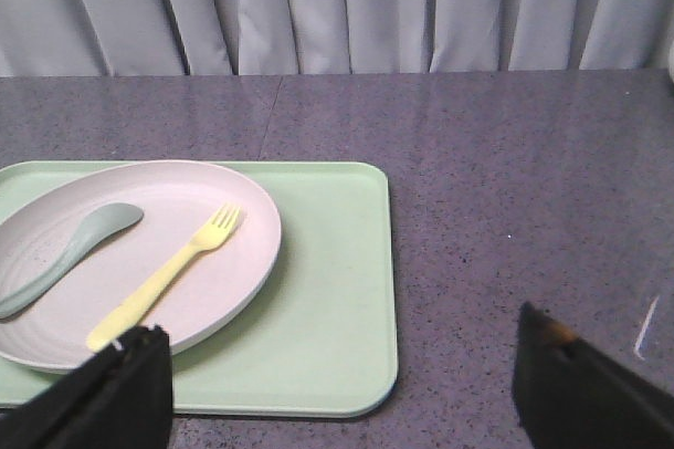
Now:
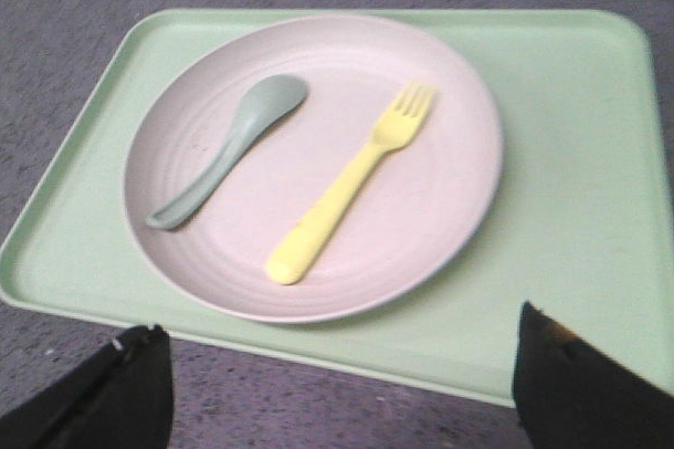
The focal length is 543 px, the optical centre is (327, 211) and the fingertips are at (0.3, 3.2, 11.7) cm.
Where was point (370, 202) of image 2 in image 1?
[183, 287]
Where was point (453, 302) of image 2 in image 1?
[241, 352]
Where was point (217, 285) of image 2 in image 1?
[38, 359]
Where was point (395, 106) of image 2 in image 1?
[211, 221]
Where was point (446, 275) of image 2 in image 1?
[237, 336]
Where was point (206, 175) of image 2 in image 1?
[41, 278]
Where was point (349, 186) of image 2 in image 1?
[167, 276]
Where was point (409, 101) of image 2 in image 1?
[222, 217]
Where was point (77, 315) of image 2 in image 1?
out of view
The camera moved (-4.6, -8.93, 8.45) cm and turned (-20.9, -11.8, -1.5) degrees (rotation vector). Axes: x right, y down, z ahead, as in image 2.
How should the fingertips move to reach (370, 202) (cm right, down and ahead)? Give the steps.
Match in image 1: (183, 287)
Lens distortion: small
With the camera's turn undone = (183, 287) rotated by (20.9, 11.8, 1.5) degrees = (299, 84)
Shift in y = 84 − 202 = -118 px
Pixels from centre = 84 − 211 = -127 px
Depth = (focal length × move down − pixels from centre × move ahead) ÷ shift = (543 × (-8.93) − (-127) × 8.45) ÷ (-118) = (-4848.99 − (-1073.15)) ÷ (-118) = -3775.84 ÷ (-118) = 32.0 cm
Right of the camera = (x − centre x) × depth ÷ focal length = (370 − 327) × 32.0 ÷ 543 = 2.5 cm
Down from the camera = (y − centre y) × depth ÷ focal length = (202 − 211) × 32.0 ÷ 543 = -0.5 cm
Offset = (right, down, depth) − fingertips = (2.5, -0.5, 32.0) − (0.3, 3.2, 11.7) = (2.2, -3.7, 20.3) cm
Would closing now pinch that exact spot? no
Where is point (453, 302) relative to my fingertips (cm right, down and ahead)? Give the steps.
Match in image 1: (241, 352)
Lens distortion: small
With the camera's turn undone = (241, 352) rotated by (20.9, 11.8, 1.5) degrees = (355, 149)
Shift in y = 149 − 302 = -153 px
Pixels from centre = 149 − 211 = -62 px
Depth = (focal length × move down − pixels from centre × move ahead) ÷ shift = (543 × (-8.93) − (-62) × 8.45) ÷ (-153) = (-4848.99 − (-523.9)) ÷ (-153) = -4325.09 ÷ (-153) = 28.3 cm
Right of the camera = (x − centre x) × depth ÷ focal length = (453 − 327) × 28.3 ÷ 543 = 6.6 cm
Down from the camera = (y − centre y) × depth ÷ focal length = (302 − 211) × 28.3 ÷ 543 = 4.7 cm
Offset = (right, down, depth) − fingertips = (6.6, 4.7, 28.3) − (0.3, 3.2, 11.7) = (6.3, 1.5, 16.6) cm
Would closing now pinch that exact spot? no
